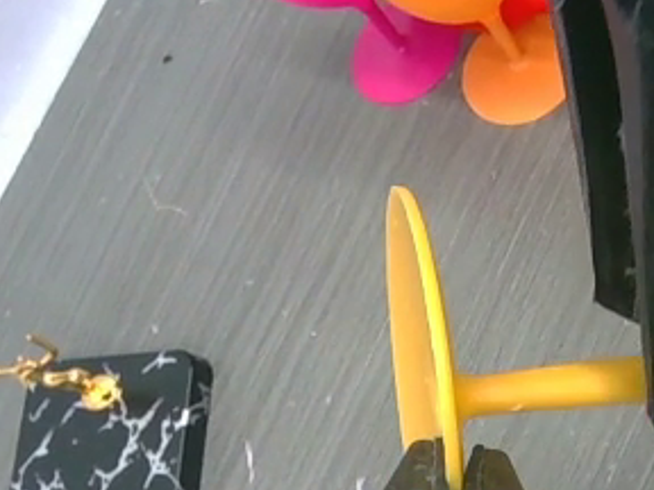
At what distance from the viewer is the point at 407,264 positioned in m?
0.17

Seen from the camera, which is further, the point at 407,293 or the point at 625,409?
the point at 625,409

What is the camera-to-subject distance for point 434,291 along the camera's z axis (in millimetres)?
145

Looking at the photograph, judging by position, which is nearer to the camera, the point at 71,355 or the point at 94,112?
the point at 71,355

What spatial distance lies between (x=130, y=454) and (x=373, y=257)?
0.613 ft

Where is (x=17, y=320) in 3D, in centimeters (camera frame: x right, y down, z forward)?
(-21.7, 5.6, 66.8)

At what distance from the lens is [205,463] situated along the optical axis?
0.53 meters

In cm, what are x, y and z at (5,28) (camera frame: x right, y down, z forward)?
(-23.3, -15.6, 72.2)

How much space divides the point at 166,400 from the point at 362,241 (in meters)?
0.15

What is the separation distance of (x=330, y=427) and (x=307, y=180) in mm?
160

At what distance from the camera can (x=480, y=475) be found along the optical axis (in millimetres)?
120

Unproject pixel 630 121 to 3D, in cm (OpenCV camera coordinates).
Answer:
(3.9, -1.6, 11.4)

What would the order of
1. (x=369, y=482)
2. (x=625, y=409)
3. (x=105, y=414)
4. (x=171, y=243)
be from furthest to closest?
(x=171, y=243) → (x=105, y=414) → (x=369, y=482) → (x=625, y=409)

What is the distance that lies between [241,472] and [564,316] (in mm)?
208

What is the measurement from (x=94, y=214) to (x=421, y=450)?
0.56m

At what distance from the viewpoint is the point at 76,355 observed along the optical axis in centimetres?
62.3

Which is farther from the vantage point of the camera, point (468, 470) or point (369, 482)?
point (369, 482)

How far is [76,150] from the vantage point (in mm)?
700

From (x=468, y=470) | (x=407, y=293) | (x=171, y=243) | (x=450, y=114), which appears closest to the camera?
(x=468, y=470)

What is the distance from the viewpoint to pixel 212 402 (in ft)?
1.79

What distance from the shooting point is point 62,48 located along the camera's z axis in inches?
29.26

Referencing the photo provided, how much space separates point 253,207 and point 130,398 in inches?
5.52

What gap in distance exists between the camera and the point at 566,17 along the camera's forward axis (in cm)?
15.2
